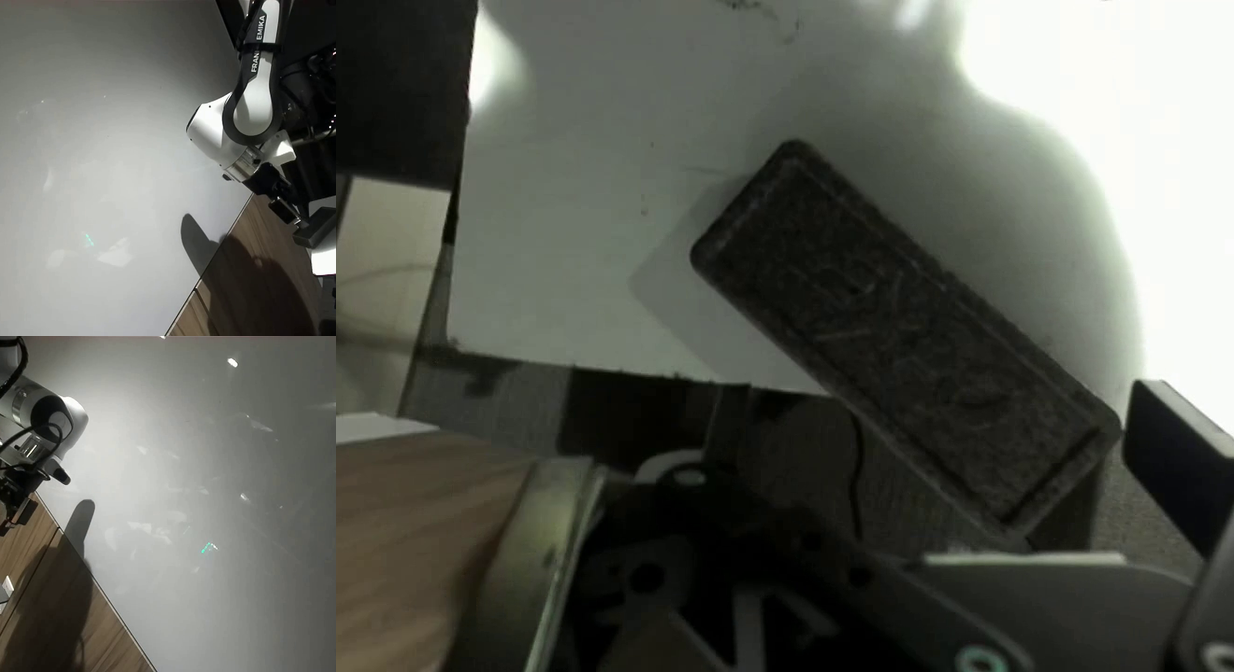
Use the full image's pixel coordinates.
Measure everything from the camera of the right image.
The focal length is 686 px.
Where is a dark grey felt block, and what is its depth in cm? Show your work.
Location: (905, 336)
Edges: (734, 197), (1070, 491)
Size in pixels = sqrt((1070 - 734)**2 + (491 - 197)**2) = 446 px
Real size ~ 12.0 cm
Distance = focal length * real size / size in pixels = 686 * 12.0 / 446 = 18.5 cm
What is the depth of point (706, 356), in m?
0.228
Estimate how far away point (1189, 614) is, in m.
0.076
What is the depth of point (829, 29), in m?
0.225
